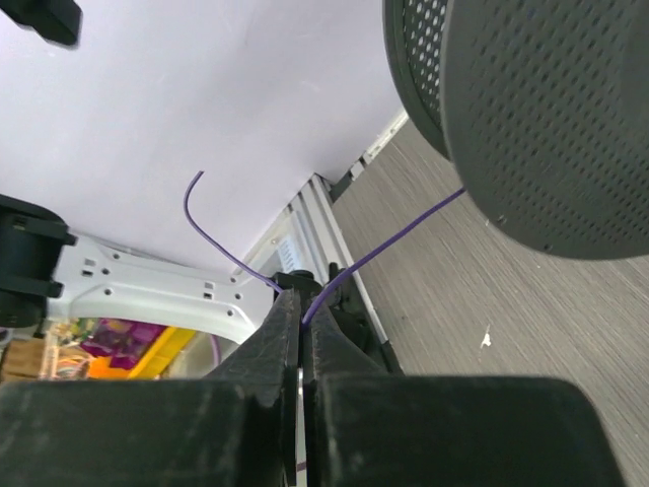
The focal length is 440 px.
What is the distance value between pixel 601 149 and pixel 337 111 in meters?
0.566

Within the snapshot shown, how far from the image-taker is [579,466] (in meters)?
0.031

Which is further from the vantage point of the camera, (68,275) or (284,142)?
(284,142)

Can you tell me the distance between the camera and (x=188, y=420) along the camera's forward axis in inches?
1.25

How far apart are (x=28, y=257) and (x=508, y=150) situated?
1.198ft

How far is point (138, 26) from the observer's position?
0.529 m

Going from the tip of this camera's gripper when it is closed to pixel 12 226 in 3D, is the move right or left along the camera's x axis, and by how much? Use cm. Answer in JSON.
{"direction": "left", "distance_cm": 24.5}

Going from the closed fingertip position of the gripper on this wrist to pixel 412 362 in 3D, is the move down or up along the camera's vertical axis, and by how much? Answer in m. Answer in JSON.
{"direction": "down", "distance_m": 0.109}

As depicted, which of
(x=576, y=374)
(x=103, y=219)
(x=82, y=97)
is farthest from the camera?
(x=103, y=219)

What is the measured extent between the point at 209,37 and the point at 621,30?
53.4cm

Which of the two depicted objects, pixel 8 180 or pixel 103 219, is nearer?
pixel 8 180

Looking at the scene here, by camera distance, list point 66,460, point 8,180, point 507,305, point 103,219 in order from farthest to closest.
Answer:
1. point 103,219
2. point 8,180
3. point 507,305
4. point 66,460

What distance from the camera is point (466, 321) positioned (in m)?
0.443

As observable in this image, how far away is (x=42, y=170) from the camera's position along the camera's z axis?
0.617 meters

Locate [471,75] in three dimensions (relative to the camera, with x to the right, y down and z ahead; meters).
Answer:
(0.042, -0.048, 0.127)

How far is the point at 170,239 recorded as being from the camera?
0.766 meters

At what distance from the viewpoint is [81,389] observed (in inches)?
1.31

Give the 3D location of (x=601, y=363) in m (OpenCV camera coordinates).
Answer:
(0.215, 0.093, 0.342)

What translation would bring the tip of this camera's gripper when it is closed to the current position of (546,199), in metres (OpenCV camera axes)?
(0.086, -0.036, 0.009)

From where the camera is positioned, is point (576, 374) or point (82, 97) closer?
point (576, 374)

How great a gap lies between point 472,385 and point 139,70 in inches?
24.88

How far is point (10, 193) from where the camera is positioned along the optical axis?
628 mm

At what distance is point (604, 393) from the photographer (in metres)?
0.334

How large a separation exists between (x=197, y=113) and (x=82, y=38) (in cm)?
16.3

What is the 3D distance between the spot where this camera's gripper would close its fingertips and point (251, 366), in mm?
67

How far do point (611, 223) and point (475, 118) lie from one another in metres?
0.077

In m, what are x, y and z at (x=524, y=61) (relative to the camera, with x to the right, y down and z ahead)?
(0.057, -0.052, 0.126)
